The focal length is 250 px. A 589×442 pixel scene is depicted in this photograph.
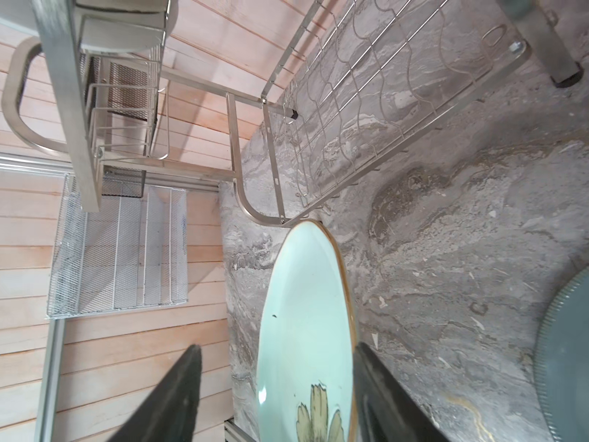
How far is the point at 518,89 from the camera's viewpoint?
9.27 inches

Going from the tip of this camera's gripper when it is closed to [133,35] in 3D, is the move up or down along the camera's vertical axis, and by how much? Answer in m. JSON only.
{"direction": "up", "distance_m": 0.163}

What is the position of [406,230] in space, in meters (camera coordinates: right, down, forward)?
(0.137, 0.011, 0.315)

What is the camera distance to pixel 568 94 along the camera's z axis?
8.35 inches

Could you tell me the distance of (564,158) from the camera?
8.37 inches

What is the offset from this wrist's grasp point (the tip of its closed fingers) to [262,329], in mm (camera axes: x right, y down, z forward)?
(-28, 54, 159)

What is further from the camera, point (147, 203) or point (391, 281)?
point (147, 203)

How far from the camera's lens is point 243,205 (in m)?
0.37

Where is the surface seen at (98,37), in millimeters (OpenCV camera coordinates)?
(-117, -102, 138)

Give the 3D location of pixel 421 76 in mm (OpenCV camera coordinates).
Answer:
(152, -162, 305)

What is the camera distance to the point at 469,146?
26.4cm

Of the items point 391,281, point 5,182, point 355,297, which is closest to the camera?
point 391,281

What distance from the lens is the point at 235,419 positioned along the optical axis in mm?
708

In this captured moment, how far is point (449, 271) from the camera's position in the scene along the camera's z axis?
275 mm

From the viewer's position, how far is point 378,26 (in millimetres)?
358

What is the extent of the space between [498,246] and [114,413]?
2.969ft

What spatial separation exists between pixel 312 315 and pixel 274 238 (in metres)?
0.39

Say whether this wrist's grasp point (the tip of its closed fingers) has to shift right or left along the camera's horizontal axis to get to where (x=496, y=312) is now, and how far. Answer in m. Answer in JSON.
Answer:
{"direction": "right", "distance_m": 0.192}

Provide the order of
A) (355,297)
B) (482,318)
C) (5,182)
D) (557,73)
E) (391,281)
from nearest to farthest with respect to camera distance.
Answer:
(557,73) → (482,318) → (391,281) → (355,297) → (5,182)

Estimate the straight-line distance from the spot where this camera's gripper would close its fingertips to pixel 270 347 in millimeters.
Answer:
159

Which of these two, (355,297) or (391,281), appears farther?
(355,297)

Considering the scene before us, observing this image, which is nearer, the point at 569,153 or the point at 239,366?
the point at 569,153

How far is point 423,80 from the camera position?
0.30m

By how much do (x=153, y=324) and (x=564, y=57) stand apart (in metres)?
0.93

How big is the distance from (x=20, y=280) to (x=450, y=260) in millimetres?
935

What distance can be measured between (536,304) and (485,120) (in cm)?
16.1

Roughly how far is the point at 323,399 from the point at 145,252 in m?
0.70
